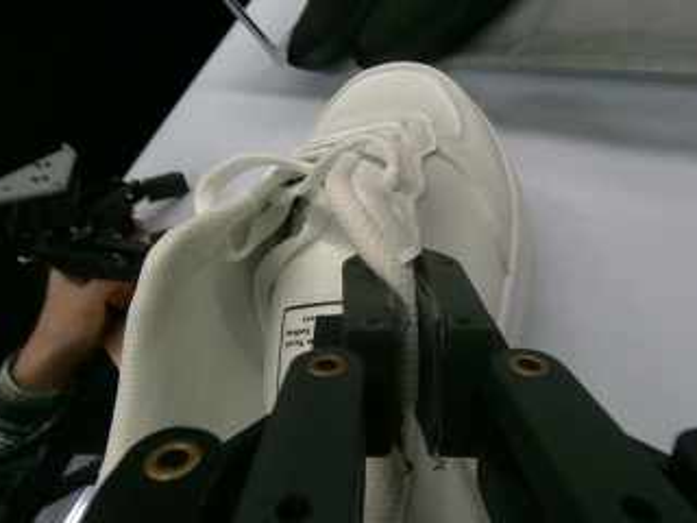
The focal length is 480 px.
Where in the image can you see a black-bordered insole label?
(306, 327)

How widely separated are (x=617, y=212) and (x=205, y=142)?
408 mm

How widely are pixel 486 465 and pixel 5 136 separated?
126.1cm

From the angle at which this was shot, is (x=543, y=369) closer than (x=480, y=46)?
Yes

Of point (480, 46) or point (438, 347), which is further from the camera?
point (480, 46)

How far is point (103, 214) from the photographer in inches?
16.89

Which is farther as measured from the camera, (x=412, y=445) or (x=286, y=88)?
(x=286, y=88)

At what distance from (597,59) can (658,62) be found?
3.2cm

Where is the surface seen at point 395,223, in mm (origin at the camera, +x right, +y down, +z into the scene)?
(12, -10, 119)

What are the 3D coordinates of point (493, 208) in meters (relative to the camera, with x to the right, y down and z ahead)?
(0.052, -0.019, 0.168)

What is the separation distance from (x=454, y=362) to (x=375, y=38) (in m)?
0.319

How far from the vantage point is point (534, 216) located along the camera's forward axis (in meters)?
0.251

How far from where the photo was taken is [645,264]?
8.24 inches

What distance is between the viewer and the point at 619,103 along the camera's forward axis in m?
0.250

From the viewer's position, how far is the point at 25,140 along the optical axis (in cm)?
105.5

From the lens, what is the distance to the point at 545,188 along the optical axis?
0.254 metres

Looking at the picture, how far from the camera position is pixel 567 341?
0.215 metres

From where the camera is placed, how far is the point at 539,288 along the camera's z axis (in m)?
0.233
